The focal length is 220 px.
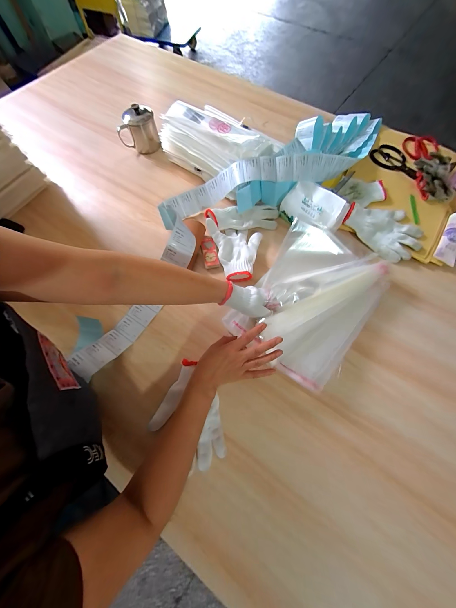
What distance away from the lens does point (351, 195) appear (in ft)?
1.975

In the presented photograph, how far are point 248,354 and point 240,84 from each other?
3.525 ft

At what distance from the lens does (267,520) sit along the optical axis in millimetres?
373

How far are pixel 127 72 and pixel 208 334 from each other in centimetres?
112.7

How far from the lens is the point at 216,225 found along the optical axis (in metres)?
0.560

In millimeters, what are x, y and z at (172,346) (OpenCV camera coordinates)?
(-123, 94, 490)

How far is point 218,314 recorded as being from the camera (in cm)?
50.7

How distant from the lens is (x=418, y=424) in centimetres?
42.6

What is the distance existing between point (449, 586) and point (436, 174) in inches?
31.72

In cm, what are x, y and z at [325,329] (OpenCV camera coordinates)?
(19.6, 5.1, 44.1)

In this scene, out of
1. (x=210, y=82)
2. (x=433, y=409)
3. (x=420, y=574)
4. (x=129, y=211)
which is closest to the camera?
(x=420, y=574)

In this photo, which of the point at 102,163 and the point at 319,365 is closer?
the point at 319,365

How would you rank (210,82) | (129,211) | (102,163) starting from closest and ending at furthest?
(129,211), (102,163), (210,82)

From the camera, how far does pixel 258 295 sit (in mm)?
437

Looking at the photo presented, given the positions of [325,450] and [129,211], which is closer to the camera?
[325,450]

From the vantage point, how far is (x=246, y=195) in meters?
0.555

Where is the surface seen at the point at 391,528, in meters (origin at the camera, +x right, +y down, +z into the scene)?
(0.274, 0.375, 0.368)

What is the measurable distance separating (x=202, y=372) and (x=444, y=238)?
0.660 metres

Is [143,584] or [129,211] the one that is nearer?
[129,211]

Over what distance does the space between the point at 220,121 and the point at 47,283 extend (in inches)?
24.04

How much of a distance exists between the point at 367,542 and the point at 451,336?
1.444 feet

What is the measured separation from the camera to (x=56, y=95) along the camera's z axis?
0.853 metres

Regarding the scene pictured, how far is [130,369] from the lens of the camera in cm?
46.8
